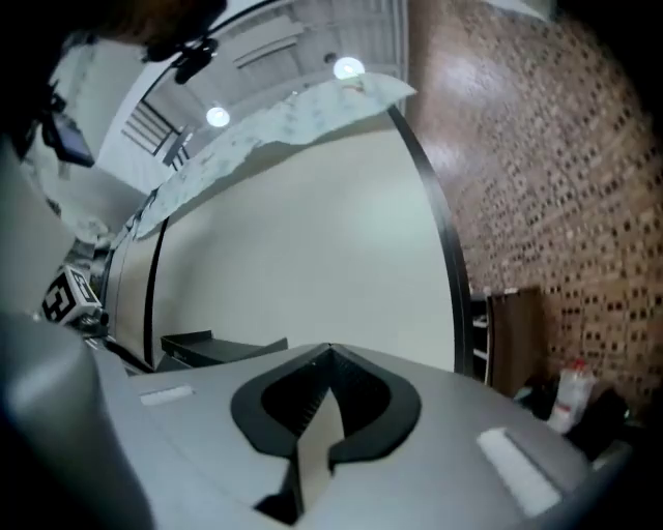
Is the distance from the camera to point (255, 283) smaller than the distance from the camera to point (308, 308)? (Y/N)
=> N
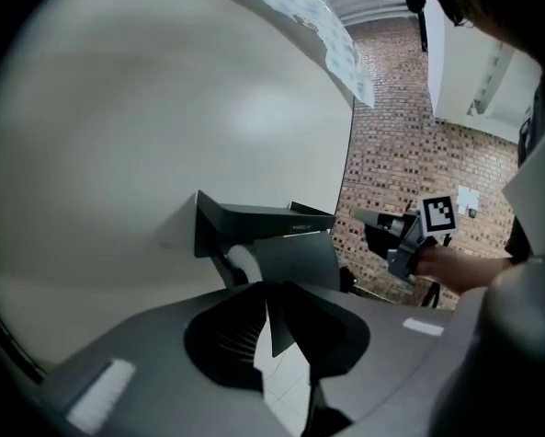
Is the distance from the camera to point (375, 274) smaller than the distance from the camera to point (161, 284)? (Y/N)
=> N
